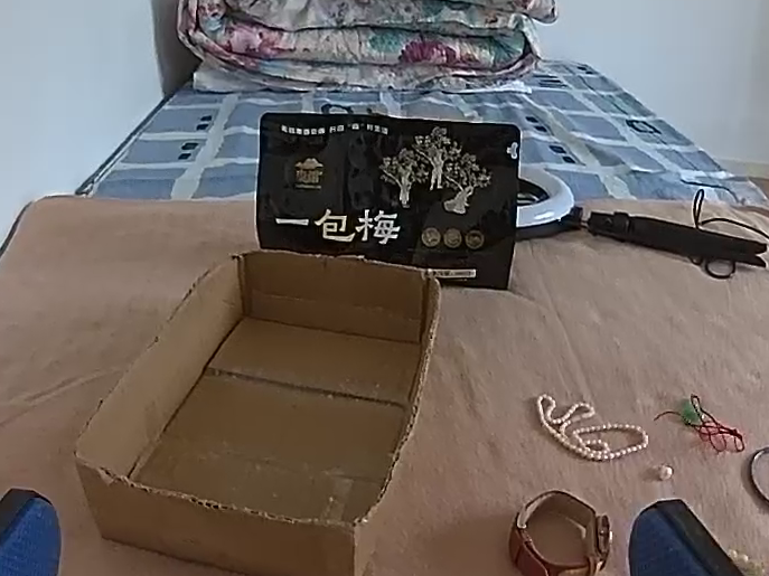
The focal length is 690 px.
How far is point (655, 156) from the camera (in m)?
1.06
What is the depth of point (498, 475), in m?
0.42
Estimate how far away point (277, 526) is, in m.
0.32
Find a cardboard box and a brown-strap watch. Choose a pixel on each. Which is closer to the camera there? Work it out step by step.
Cardboard box: pixel (251, 438), depth ≈ 45.1 cm
Brown-strap watch: pixel (561, 539), depth ≈ 37.2 cm
Depths: 37.2 < 45.1
Closer to the camera: brown-strap watch
